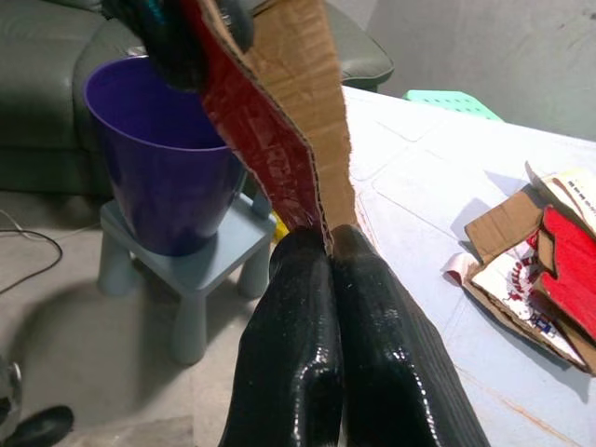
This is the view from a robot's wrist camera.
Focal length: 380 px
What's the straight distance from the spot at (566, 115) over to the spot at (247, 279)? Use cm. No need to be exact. ~86 cm
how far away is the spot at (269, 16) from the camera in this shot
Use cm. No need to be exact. ~12 cm
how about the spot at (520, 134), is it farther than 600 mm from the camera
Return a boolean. false
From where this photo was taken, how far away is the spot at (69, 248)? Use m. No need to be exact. ~0.98 m
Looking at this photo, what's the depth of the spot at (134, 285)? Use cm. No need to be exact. ~97 cm
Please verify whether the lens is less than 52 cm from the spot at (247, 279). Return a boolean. false
